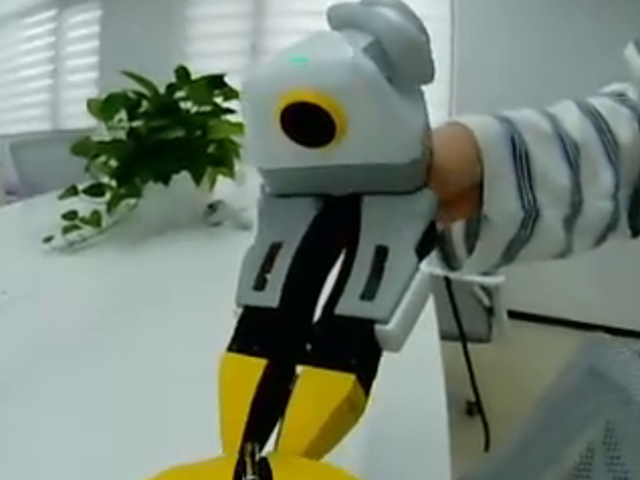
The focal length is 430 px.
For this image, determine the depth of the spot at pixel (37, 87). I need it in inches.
111.3 inches
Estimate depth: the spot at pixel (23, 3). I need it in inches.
105.5 inches
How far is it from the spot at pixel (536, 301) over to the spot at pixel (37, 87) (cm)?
398.9 centimeters
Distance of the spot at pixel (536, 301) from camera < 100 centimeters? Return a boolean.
False
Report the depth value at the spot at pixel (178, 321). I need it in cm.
49.6 centimeters
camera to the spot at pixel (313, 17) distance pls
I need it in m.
2.295 meters
